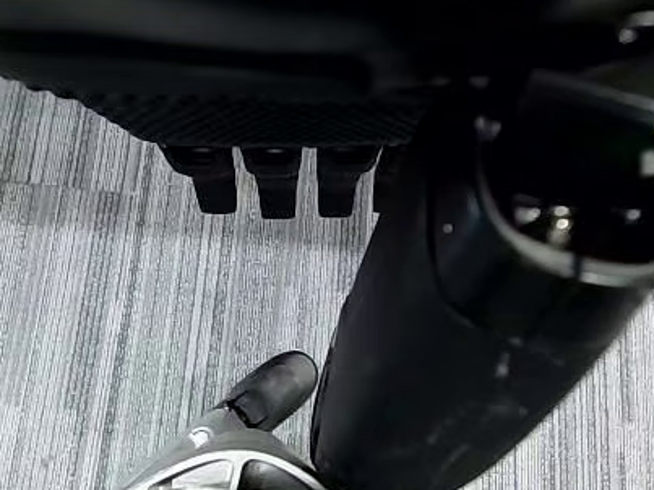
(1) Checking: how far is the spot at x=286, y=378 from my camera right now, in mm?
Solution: 554
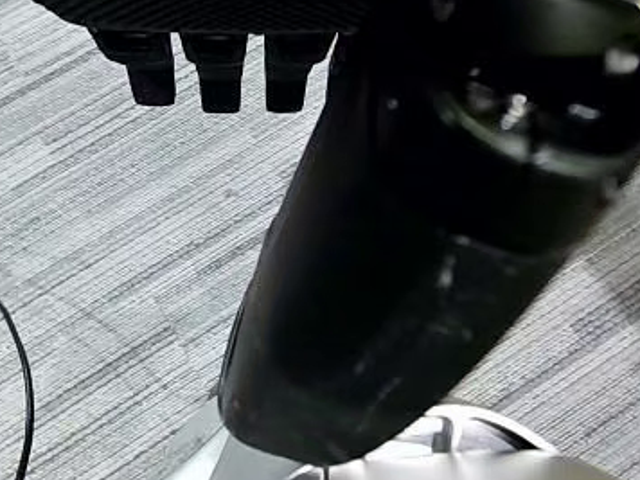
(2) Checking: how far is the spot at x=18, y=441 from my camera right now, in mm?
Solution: 574
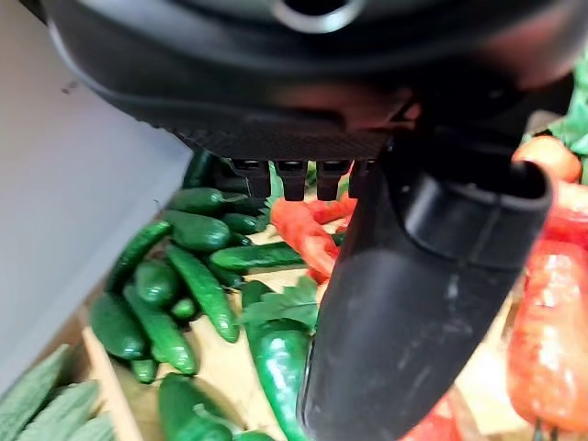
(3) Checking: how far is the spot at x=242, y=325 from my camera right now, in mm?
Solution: 300
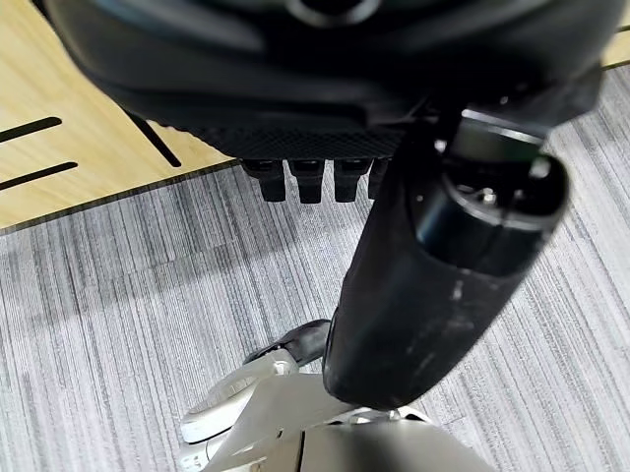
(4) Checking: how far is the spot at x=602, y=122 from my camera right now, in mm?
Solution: 725
